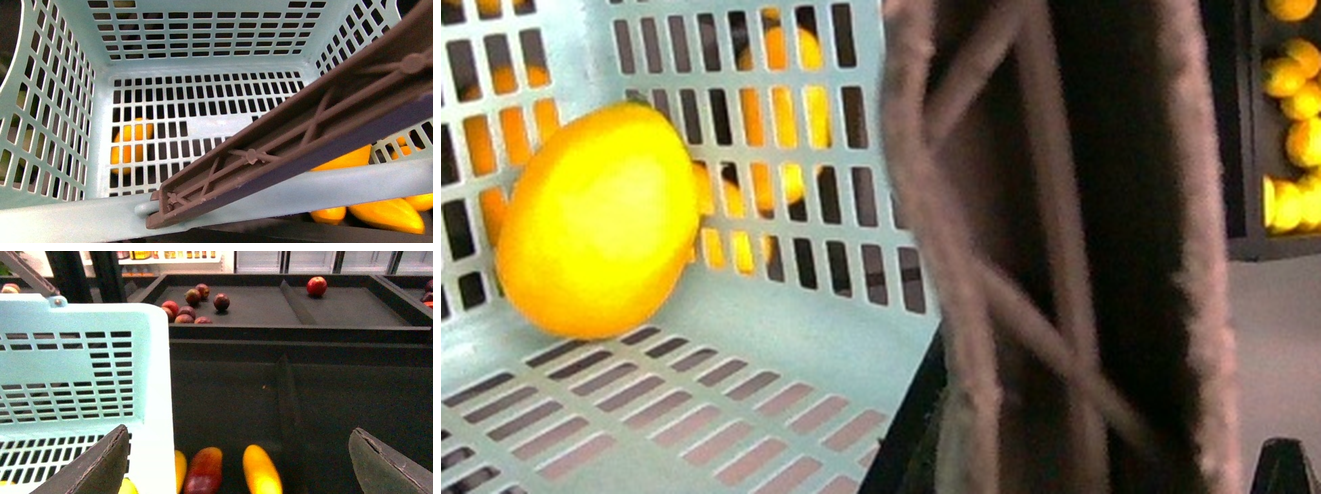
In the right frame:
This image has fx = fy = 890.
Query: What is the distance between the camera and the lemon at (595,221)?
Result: 0.291 m
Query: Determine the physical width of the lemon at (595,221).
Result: 0.064 m
